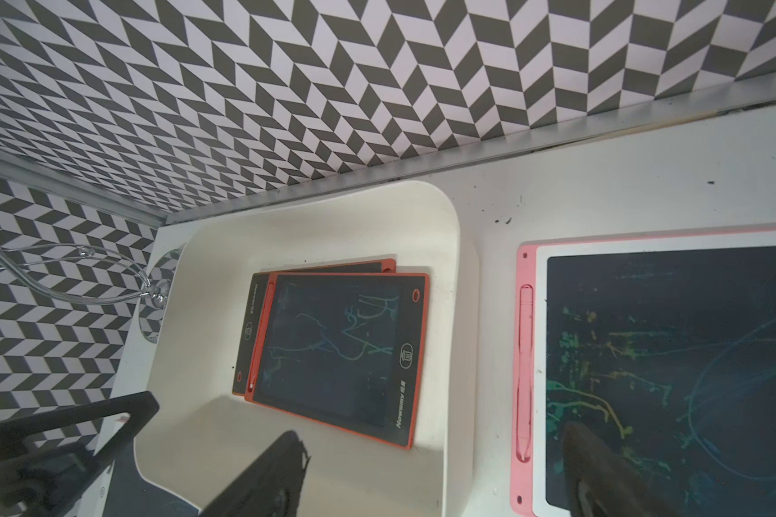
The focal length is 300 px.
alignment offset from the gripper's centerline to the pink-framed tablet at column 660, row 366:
right 16.8 centimetres, down 5.5 centimetres
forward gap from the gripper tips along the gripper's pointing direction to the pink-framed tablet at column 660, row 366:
9.3 centimetres
